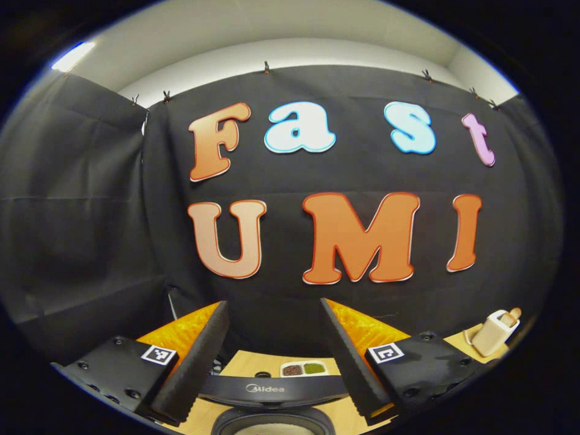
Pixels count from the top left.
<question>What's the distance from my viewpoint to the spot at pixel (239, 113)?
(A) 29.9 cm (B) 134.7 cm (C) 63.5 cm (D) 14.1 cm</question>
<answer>C</answer>
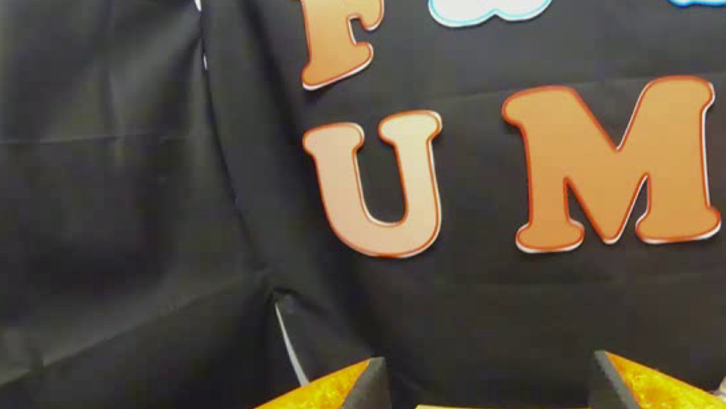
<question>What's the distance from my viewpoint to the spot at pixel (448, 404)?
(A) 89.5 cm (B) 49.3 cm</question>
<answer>A</answer>
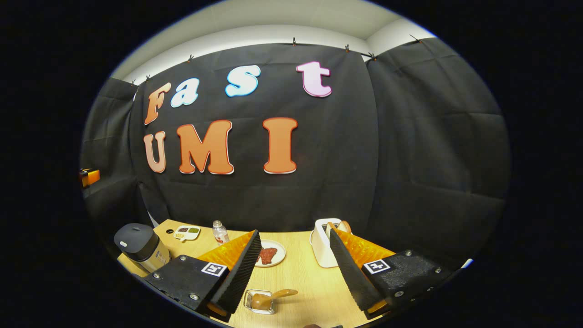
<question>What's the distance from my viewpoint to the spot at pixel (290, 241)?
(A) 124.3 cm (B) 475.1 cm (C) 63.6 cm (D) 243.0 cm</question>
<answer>C</answer>
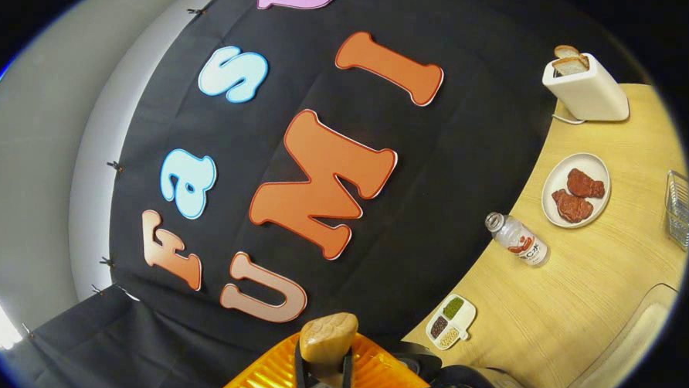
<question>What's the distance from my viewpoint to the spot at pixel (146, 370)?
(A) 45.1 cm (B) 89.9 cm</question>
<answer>A</answer>
